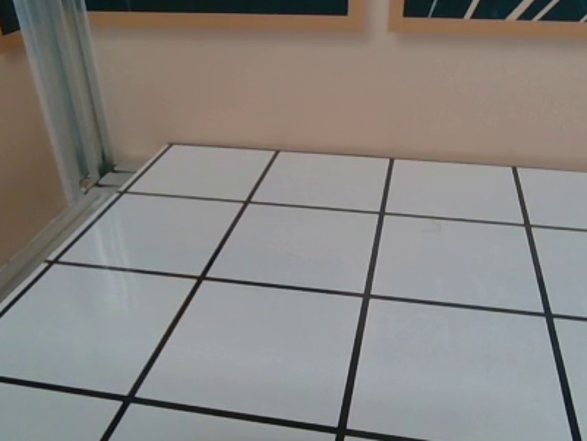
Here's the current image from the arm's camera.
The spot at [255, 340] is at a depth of 30 centimetres.
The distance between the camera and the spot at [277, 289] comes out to 34 centimetres.
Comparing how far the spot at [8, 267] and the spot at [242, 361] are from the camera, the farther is the spot at [8, 267].
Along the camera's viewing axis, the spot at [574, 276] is 34 centimetres out.
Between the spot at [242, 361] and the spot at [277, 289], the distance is 6 centimetres.
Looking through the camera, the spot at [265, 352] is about 29 centimetres away.
